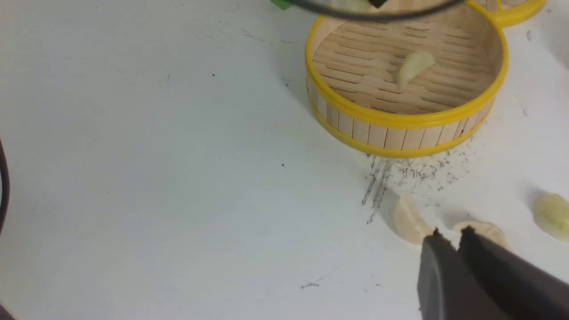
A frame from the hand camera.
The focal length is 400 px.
i need the depth for the spot at column 109, row 37
I need it in cm. Number only.
Answer: 61.4
i need the depth for the spot at column 47, row 147
I need it in cm. Number only.
Answer: 50.8
i need the depth for the spot at column 190, row 144
I need it in cm. Number only.
Answer: 48.9
